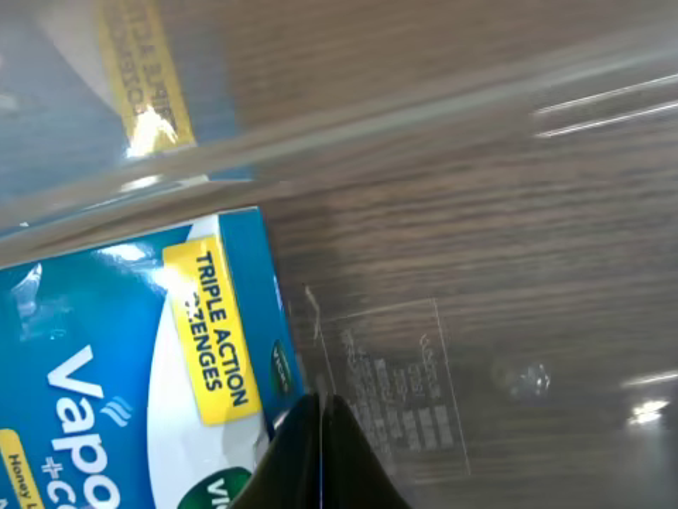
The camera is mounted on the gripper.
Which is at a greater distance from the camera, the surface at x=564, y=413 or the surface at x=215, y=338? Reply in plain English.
The surface at x=564, y=413 is the more distant one.
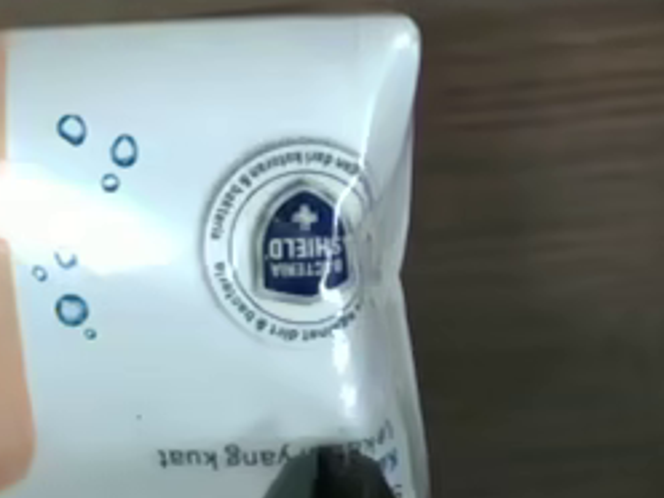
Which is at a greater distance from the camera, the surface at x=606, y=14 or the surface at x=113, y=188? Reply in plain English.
The surface at x=606, y=14 is the more distant one.
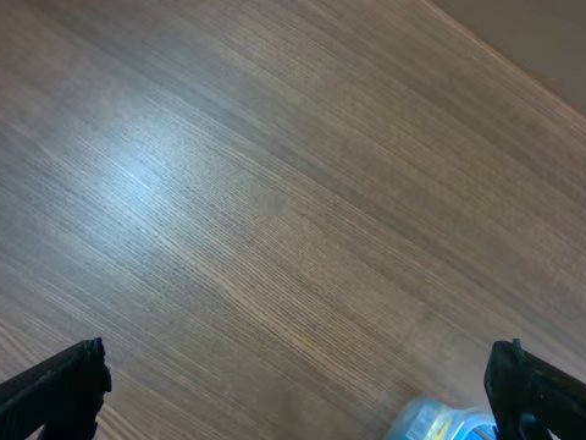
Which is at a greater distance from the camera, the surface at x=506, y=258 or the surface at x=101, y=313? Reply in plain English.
The surface at x=506, y=258 is the more distant one.
